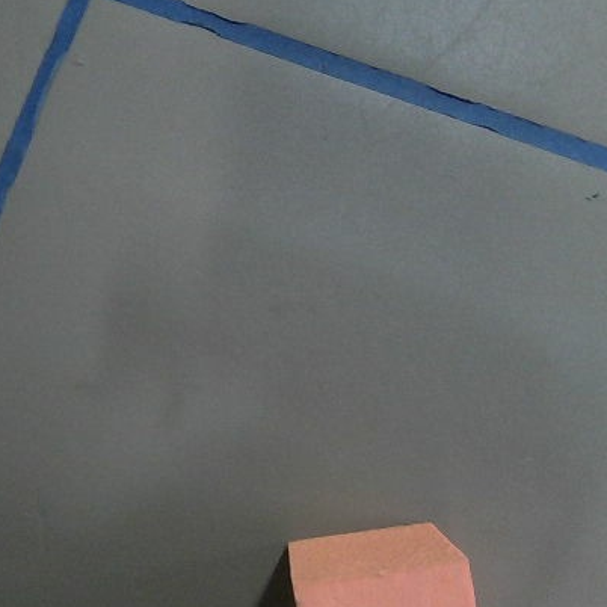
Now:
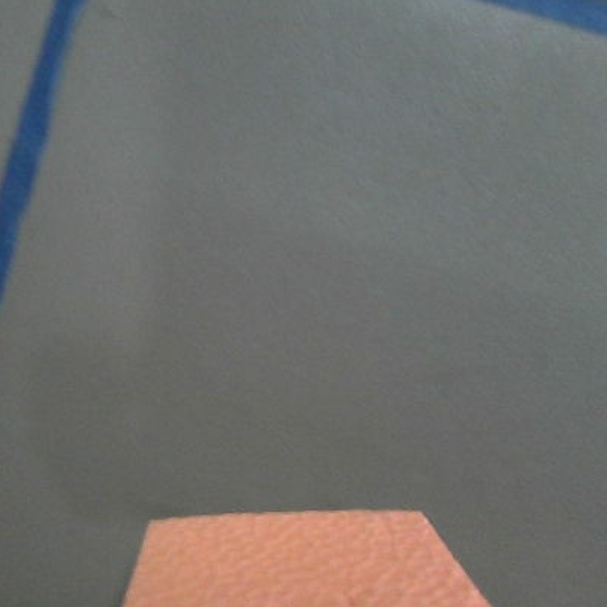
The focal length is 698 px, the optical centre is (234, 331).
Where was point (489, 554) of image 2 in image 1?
[300, 433]
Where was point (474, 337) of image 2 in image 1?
[299, 287]
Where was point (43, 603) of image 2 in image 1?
out of view
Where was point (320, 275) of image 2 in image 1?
[202, 240]
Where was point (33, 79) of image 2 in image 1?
[26, 101]
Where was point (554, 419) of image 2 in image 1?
[348, 344]
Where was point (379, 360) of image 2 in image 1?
[236, 298]
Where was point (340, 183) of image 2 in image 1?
[219, 182]
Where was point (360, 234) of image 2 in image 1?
[229, 216]
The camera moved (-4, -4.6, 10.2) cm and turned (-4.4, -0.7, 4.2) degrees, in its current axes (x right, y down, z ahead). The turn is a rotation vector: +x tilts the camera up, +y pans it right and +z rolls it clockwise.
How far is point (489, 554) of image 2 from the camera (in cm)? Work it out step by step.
Match in image 1: (300, 433)
Lens distortion: small
Without the rotation = (300, 433) rotated by (4.4, 0.7, -4.2) degrees = (313, 374)
Disparity in y = 374 - 554 = -180 px
Pixels from centre = 374 - 331 = 43 px
Depth = (focal length * move down - pixels from centre * move ahead) / disparity = (698 * (-4.6) - 43 * 10.2) / (-180) = (-3210.8 - 438.6) / (-180) = -3649.4 / (-180) = 20.3 cm
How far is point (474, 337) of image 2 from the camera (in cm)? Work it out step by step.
Match in image 1: (299, 287)
Lens distortion: small
Without the rotation = (299, 287) rotated by (4.4, 0.7, -4.2) degrees = (303, 228)
Disparity in x = 303 - 474 = -171 px
Pixels from centre = 303 - 234 = 69 px
Depth = (focal length * move right - pixels from centre * move ahead) / disparity = (698 * (-4) - 69 * 10.2) / (-171) = (-2792 - 703.8) / (-171) = -3495.8 / (-171) = 20.4 cm
